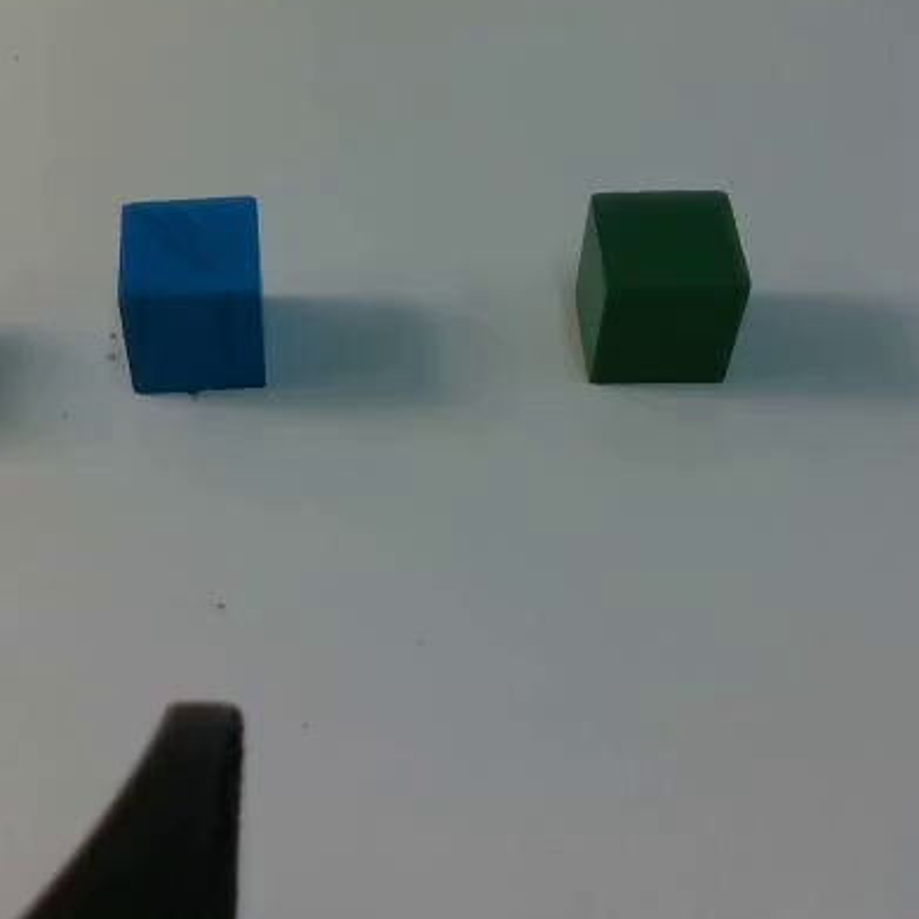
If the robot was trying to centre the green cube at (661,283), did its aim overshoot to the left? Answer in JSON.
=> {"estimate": "yes"}
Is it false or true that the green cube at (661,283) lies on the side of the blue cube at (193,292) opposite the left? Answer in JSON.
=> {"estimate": "true"}
